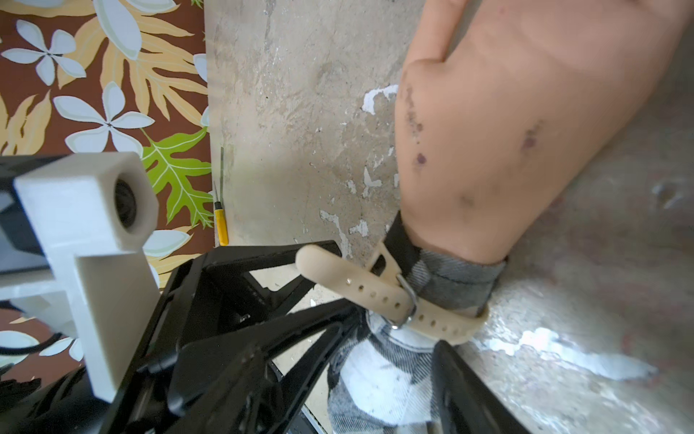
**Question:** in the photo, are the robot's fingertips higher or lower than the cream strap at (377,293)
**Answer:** lower

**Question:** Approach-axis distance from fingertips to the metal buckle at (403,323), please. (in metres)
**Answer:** 0.011 m

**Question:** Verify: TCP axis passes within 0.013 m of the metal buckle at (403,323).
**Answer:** no

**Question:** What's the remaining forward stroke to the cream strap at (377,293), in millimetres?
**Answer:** 14 mm

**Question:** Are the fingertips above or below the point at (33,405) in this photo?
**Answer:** above

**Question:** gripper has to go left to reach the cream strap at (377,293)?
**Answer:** no

